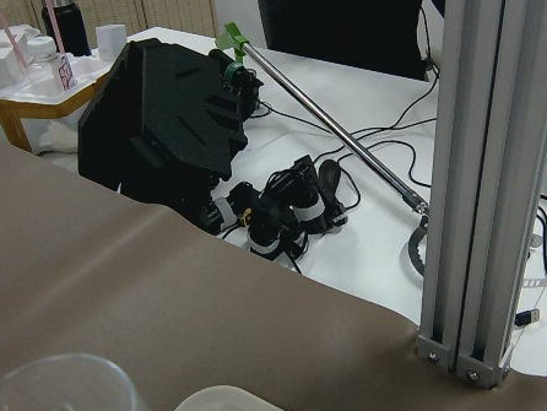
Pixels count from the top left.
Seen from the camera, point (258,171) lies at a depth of 35.6 in.
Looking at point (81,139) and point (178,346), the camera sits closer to point (178,346).
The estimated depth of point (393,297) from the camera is 25.5 in.
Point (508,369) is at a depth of 16.3 in.
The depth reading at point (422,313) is 16.5 in.
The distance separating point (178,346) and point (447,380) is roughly 8.6 in.
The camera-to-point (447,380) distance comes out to 16.7 in.
